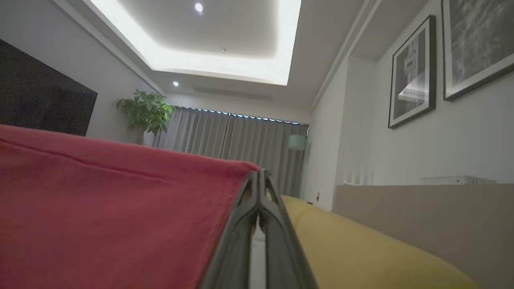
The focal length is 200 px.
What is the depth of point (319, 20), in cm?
182.2
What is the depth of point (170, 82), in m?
3.647
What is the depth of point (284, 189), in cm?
359.1
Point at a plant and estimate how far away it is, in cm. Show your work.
Position in the image: (147, 109)
Opposite edges: (139, 126), (147, 92)
Span in pixels = √((147 − 139)² + (126 − 92)²) = 35 px
Physical span ≈ 55.3 cm
Distance = focal length × physical span / span in pixels = 200 × 55.3 / 35 = 316.0 cm
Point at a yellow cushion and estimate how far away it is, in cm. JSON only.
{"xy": [359, 259], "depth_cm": 53.1}
